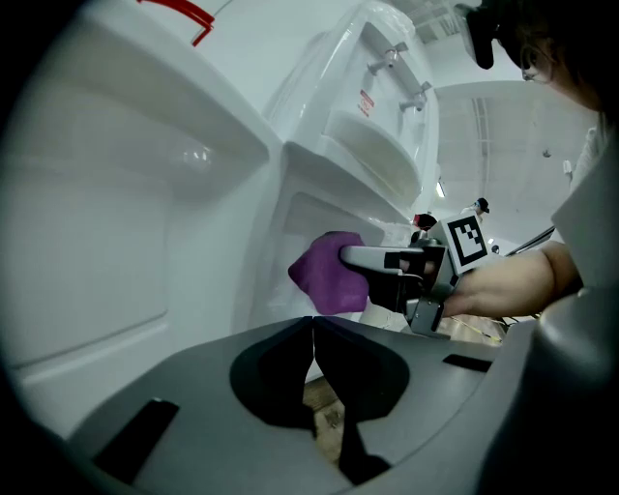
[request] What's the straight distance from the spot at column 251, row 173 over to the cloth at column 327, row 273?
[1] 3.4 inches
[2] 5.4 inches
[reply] 2
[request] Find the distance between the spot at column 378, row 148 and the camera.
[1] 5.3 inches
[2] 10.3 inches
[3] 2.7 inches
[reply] 1
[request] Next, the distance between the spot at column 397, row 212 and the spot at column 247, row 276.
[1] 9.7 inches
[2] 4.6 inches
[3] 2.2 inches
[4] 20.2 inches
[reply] 1
